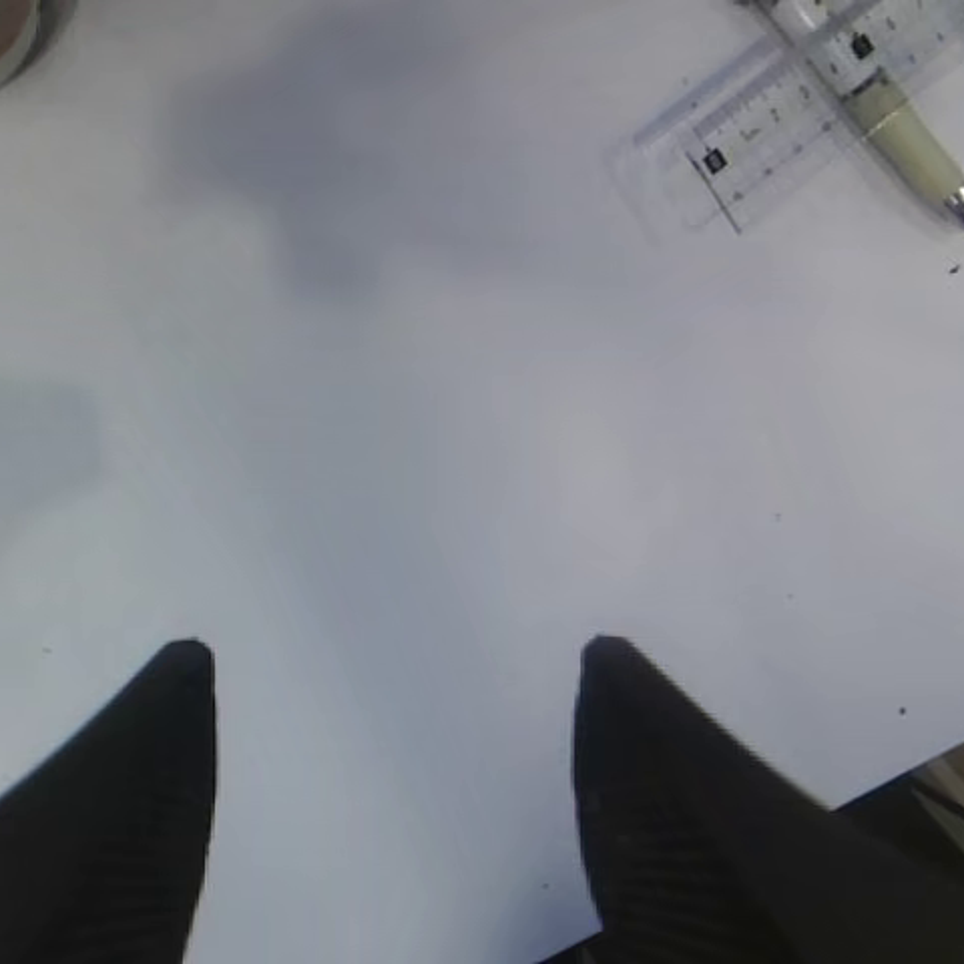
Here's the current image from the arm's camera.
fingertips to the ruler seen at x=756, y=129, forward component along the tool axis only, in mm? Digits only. 175
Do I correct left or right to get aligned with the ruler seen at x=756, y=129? right
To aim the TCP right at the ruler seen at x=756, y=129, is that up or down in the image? up
